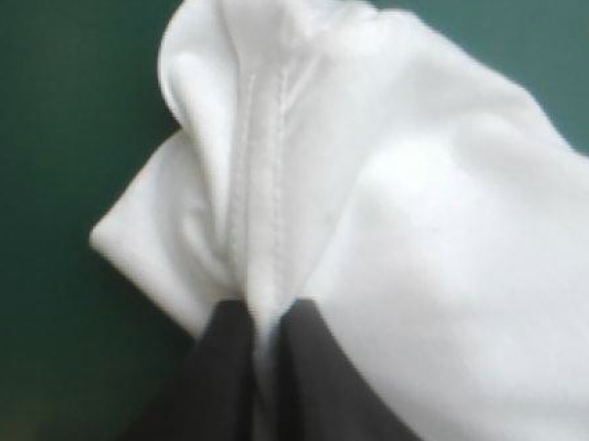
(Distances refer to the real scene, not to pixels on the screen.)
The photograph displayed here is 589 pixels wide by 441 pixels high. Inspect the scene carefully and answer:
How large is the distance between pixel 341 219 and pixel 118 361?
2.02 inches

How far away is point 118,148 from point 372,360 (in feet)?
0.221

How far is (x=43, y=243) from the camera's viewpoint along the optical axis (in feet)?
0.438

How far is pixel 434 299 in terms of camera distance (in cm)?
12.5

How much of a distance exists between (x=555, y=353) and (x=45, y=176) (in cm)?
10.5

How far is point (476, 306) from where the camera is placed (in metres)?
0.125

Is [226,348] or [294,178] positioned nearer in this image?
[226,348]

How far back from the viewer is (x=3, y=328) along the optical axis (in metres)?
0.131

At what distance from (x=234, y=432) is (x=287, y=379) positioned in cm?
2.0

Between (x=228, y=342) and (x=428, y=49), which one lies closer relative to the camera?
(x=228, y=342)

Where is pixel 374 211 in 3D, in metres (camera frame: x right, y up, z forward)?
(0.016, 0.002, 0.130)

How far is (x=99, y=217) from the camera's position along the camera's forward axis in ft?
0.442

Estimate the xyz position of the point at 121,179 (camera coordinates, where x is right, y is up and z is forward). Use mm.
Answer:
(-36, 9, 136)

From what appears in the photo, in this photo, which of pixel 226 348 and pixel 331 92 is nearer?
pixel 226 348

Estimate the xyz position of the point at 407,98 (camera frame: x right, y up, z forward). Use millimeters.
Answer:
(23, 25, 134)

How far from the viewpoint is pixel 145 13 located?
14.3cm

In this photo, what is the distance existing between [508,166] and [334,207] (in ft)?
0.115

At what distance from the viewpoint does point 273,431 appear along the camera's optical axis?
122 mm

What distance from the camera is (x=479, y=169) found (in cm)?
13.2

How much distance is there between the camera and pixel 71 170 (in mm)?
136

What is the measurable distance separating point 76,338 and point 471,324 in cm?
7.6
